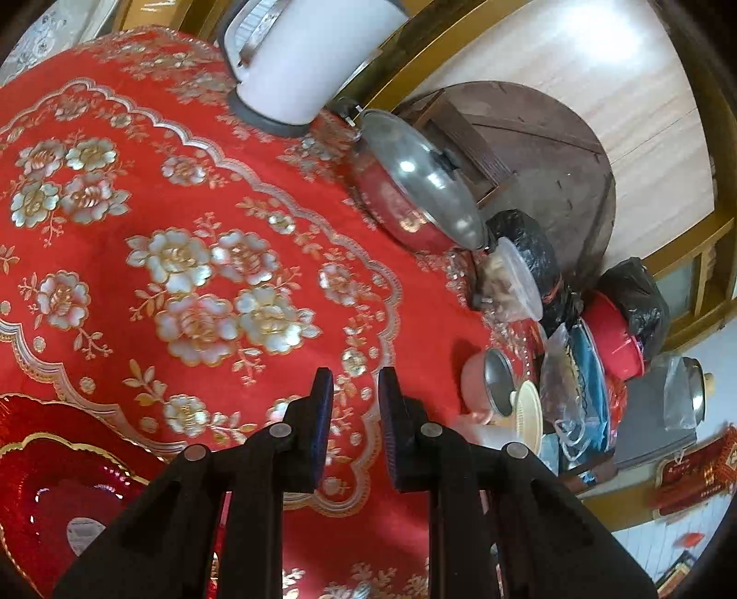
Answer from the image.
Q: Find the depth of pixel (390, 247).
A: 37.2 cm
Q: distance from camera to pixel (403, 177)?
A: 43.2 cm
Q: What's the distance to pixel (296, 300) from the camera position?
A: 24.7 cm
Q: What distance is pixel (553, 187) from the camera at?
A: 86.3 cm
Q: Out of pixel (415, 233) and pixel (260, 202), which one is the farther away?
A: Pixel (415, 233)
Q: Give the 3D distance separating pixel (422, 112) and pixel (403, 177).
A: 44.6 cm
